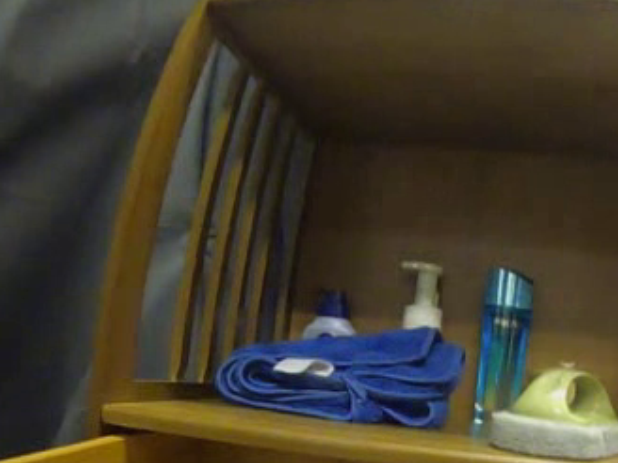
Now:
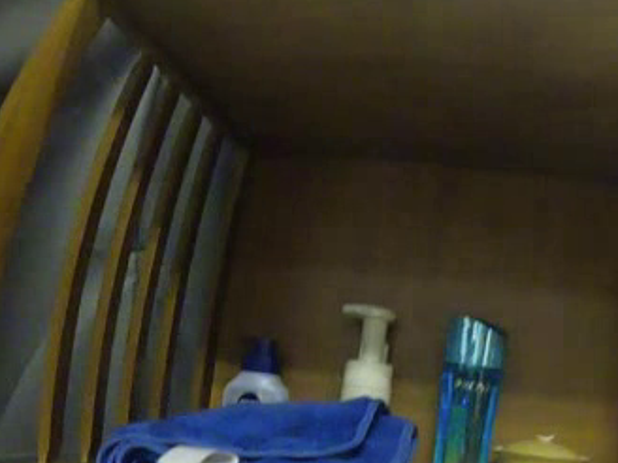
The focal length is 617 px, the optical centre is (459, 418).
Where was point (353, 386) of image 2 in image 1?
[411, 323]
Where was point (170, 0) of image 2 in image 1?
[262, 27]
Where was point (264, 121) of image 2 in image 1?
[331, 115]
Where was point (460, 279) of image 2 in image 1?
[495, 239]
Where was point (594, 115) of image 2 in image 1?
[598, 108]
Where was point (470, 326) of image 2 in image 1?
[504, 276]
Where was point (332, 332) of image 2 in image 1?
[392, 283]
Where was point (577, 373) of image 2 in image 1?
[592, 312]
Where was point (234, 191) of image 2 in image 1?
[306, 172]
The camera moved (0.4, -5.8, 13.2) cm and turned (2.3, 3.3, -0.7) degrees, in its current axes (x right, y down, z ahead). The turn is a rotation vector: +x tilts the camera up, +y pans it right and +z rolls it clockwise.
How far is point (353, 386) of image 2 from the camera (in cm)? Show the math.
Match in image 1: (411, 323)
Lens distortion: too large to triangulate
Estimated depth ≈ 55.4 cm
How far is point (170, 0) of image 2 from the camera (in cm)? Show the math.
Match in image 1: (262, 27)
Lens distortion: too large to triangulate
Estimated depth ≈ 28.4 cm
